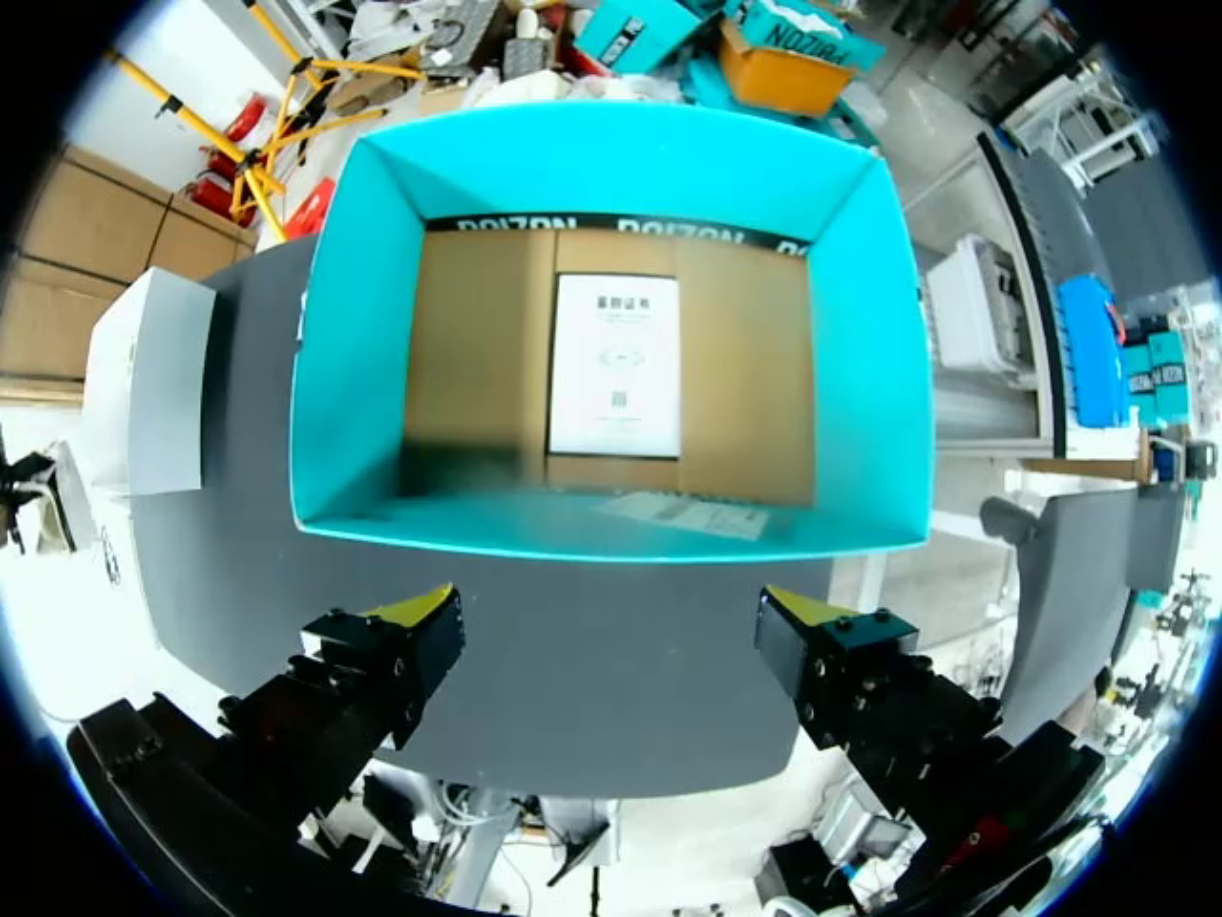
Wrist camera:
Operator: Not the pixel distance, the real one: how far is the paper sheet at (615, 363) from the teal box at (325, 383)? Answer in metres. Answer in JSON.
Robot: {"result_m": 0.235}
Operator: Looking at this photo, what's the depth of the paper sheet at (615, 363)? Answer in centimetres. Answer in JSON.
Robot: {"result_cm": 34.6}
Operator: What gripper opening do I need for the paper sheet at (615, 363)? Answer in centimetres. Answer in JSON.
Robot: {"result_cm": 11.0}
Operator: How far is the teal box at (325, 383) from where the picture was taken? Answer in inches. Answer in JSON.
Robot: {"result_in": 8.6}
